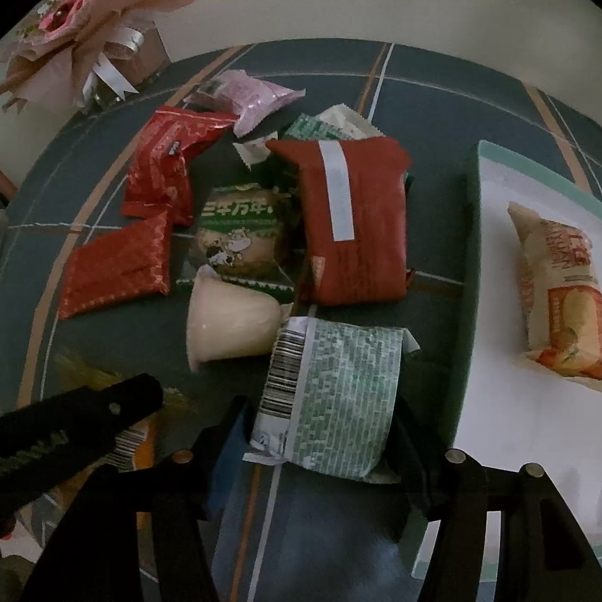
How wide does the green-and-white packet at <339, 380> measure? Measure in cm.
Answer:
Somewhere near 4.8 centimetres.
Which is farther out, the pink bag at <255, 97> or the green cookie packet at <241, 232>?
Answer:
Probably the pink bag.
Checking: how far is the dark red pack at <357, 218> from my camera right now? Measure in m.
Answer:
About 0.101 metres.
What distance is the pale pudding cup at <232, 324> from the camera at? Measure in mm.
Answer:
108 millimetres from the camera.
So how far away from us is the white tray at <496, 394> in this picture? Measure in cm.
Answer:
Roughly 11.4 centimetres from the viewpoint.
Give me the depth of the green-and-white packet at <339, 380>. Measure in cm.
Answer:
It's roughly 10.1 centimetres from the lens.
